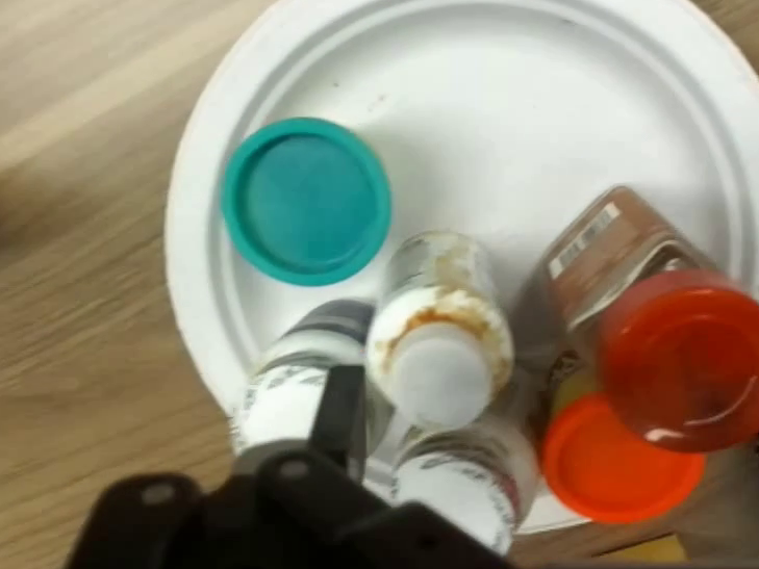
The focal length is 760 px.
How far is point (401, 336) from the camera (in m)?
0.214
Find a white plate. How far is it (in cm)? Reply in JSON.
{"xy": [533, 78], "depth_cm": 26.4}
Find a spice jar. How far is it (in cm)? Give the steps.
Location: (681, 341)
Endpoints: (605, 394), (717, 271)
Size in the image = √((717 - 605)² + (394 - 271)²) = 166 px
True size ≈ 4.0 cm
Distance = focal length · true size / size in the image = 760 · 4.0 / 166 = 18.3 cm
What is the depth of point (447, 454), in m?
0.210
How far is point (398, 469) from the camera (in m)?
0.214
